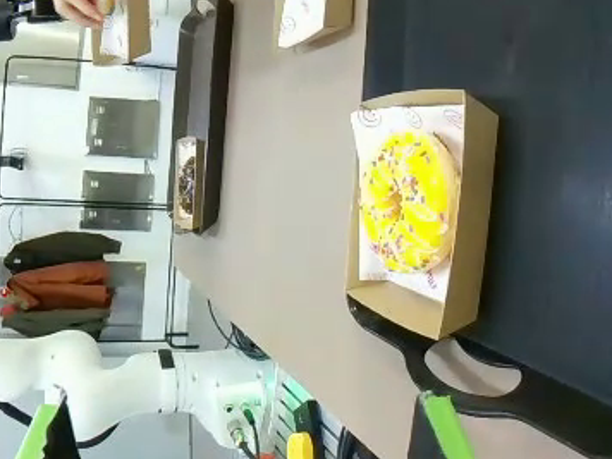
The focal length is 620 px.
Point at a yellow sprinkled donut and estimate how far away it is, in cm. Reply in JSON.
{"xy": [411, 177], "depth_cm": 37.4}
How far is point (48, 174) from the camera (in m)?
4.167
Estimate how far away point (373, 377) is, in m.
0.490
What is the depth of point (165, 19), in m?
4.172
